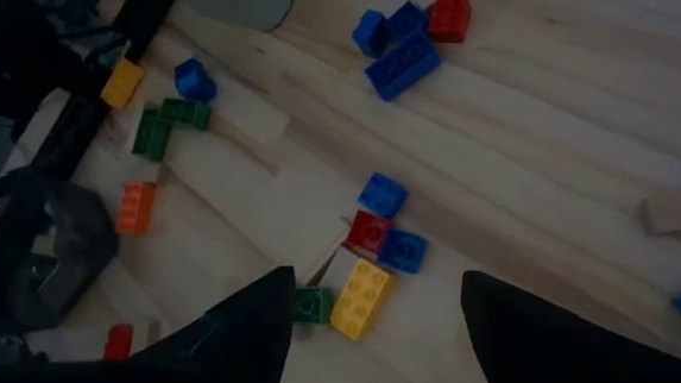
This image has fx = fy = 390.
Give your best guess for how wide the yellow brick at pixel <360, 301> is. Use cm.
~3.4 cm.
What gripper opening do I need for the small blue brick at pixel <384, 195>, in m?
~0.035 m.
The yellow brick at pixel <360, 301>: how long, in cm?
~6.3 cm.
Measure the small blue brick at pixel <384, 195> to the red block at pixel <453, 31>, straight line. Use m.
~0.163 m.
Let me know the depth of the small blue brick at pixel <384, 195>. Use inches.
~13.5 in.
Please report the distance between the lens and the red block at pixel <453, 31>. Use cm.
~34.9 cm.
